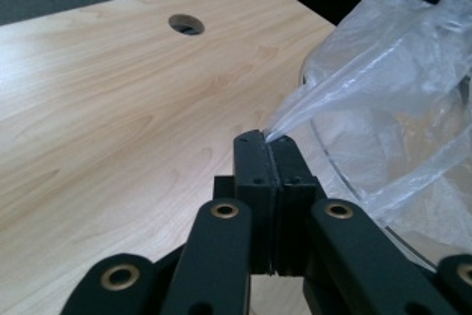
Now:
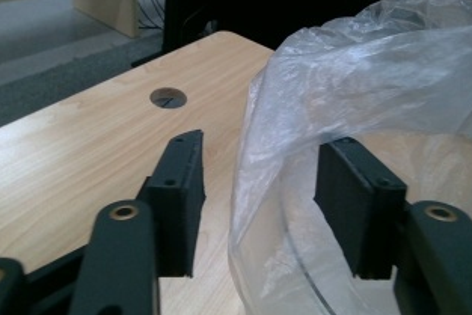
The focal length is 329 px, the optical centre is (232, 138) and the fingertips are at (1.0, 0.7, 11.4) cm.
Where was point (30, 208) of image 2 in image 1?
[46, 100]
